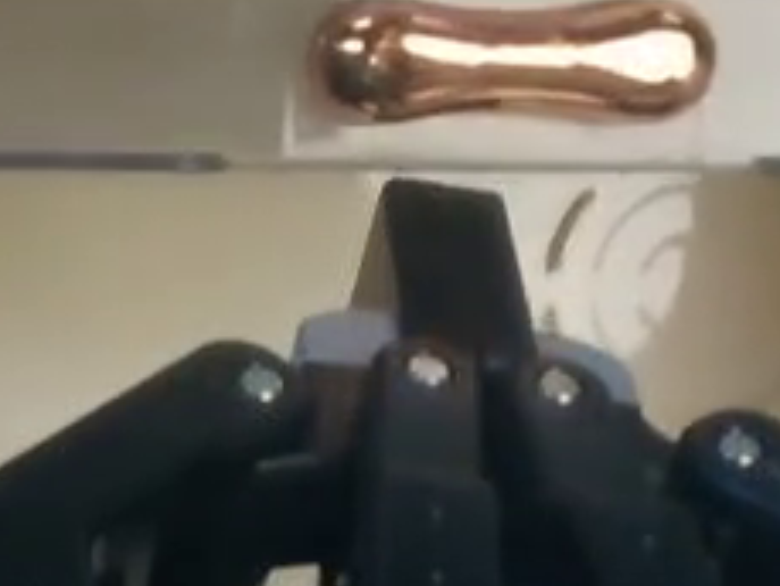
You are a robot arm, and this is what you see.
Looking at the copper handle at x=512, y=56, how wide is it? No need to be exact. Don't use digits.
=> One centimetre.
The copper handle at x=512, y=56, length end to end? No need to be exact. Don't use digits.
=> Five centimetres.
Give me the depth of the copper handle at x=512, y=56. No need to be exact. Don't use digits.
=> Twenty-three centimetres.
